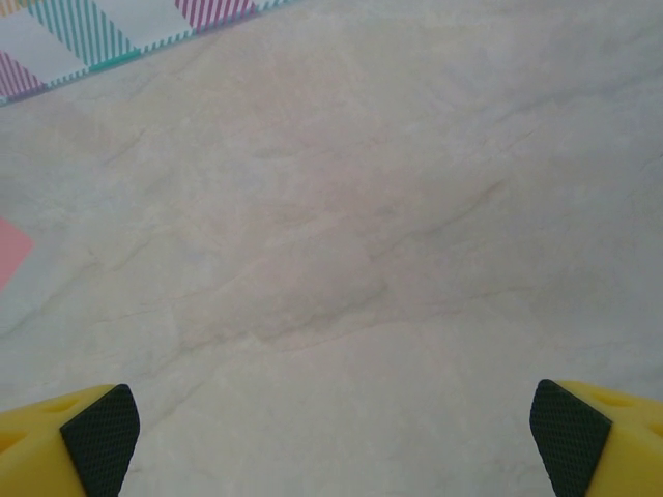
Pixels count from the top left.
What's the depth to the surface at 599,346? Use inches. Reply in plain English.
The surface at 599,346 appears at a camera distance of 8 in.

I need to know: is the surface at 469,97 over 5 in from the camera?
Yes

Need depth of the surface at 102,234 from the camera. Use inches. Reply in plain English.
In this image, the depth of the surface at 102,234 is roughly 15 in.

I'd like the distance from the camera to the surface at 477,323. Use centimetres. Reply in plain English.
The surface at 477,323 appears at a camera distance of 22 cm.

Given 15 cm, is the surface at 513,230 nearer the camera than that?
No

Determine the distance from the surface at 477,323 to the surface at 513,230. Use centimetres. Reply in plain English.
The distance separating the surface at 477,323 and the surface at 513,230 is roughly 6 cm.

